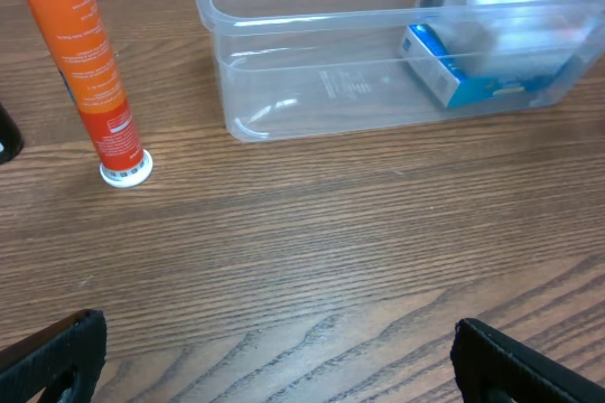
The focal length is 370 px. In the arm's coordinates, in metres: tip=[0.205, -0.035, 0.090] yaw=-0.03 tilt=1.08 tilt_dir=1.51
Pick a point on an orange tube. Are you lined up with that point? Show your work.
Orange tube: at (68, 18)
Spot straight below the gripper: (262, 390)
Offset right in the picture ≈ -0.092 m
Offset up in the picture ≈ 0.125 m
Picture right, in the arm's axes = (cos(yaw), sin(yaw)) = (cos(-0.03), sin(-0.03)) = (1.000, -0.030)
Picture up, in the arm's axes = (-sin(yaw), cos(yaw)) = (0.030, 1.000)
Move = offset right * picture right + offset up * picture up = -0.092 * (1.000, -0.030) + 0.125 * (0.030, 1.000) = (-0.088, 0.128) m
New position = tip + move = (0.205, -0.035) + (-0.088, 0.128) = (0.117, 0.093) m
Distance to move = sqrt((-0.088)^2 + 0.128^2) = 0.155 m
Lined up (within 0.02 m)? 0.155 >= 0.02, so no
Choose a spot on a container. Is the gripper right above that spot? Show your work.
Container: at (335, 66)
Spot straight below the gripper: (262, 390)
Offset right in the picture ≈ 0.037 m
Offset up in the picture ≈ 0.171 m
Picture right, in the arm's axes = (cos(yaw), sin(yaw)) = (cos(-0.03), sin(-0.03)) = (1.000, -0.030)
Picture up, in the arm's axes = (-sin(yaw), cos(yaw)) = (0.030, 1.000)
Move = offset right * picture right + offset up * picture up = 0.037 * (1.000, -0.030) + 0.171 * (0.030, 1.000) = (0.042, 0.170) m
New position = tip + move = (0.205, -0.035) + (0.042, 0.170) = (0.247, 0.135) m
Distance to move = sqrt(0.042^2 + 0.170^2) = 0.175 m
Lined up (within 0.02 m)? 0.175 >= 0.02, so no
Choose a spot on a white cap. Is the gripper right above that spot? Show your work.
White cap: at (128, 178)
Spot straight below the gripper: (262, 390)
Offset right in the picture ≈ -0.093 m
Offset up in the picture ≈ 0.122 m
Picture right, in the arm's axes = (cos(yaw), sin(yaw)) = (cos(-0.03), sin(-0.03)) = (1.000, -0.030)
Picture up, in the arm's axes = (-sin(yaw), cos(yaw)) = (0.030, 1.000)
Move = offset right * picture right + offset up * picture up = -0.093 * (1.000, -0.030) + 0.122 * (0.030, 1.000) = (-0.089, 0.125) m
New position = tip + move = (0.205, -0.035) + (-0.089, 0.125) = (0.116, 0.090) m
Distance to move = sqrt((-0.089)^2 + 0.125^2) = 0.153 m
Lined up (within 0.02 m)? 0.153 >= 0.02, so no
